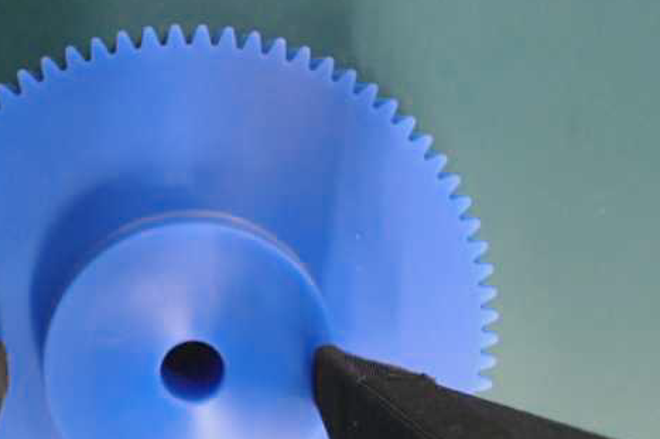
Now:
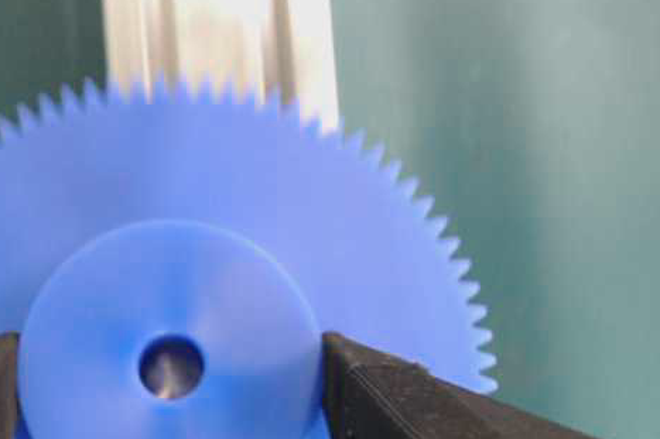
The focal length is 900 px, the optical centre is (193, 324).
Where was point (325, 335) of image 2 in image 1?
moved
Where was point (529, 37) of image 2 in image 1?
out of view
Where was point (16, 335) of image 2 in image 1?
moved
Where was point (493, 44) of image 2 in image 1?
out of view
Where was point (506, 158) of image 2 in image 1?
out of view
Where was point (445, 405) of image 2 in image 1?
on the gripper
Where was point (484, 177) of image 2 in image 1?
out of view
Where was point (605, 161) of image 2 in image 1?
out of view
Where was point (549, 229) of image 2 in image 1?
out of view
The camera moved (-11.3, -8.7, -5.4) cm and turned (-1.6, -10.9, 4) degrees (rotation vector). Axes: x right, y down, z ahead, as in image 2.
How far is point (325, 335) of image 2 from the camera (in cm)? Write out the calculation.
Same point in image 1: it moved, so can't triangulate
Depth ≈ 15.0 cm
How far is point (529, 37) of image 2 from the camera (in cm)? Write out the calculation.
Same point in image 1: out of view, so can't triangulate
Depth ≈ 20.3 cm
